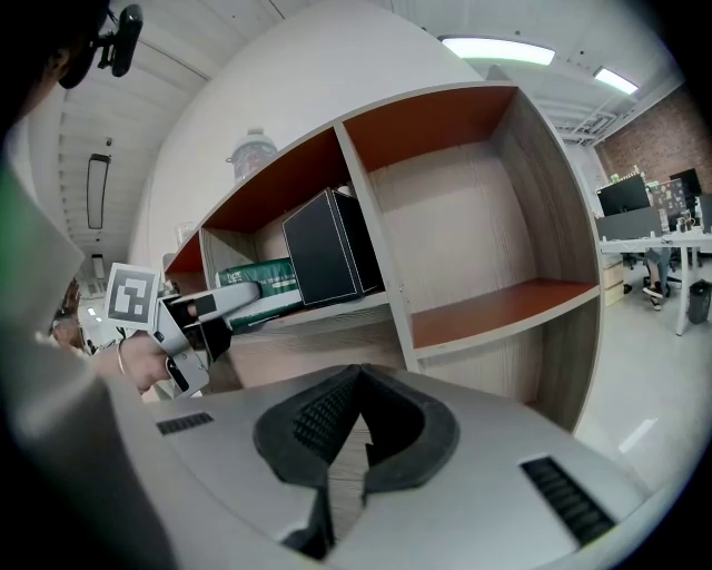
1. Please report the distance between the lens and the green pack @ [266, 292]. (Unit: centimeters)
20.1 centimeters, roughly.
2. From the camera's point of view, is the spot at pixel [231, 340] or the spot at pixel [326, 305] farther away?
The spot at pixel [231, 340] sits farther back.
3. Is the spot at pixel [395, 338] less than 40 centimeters from the camera?
yes
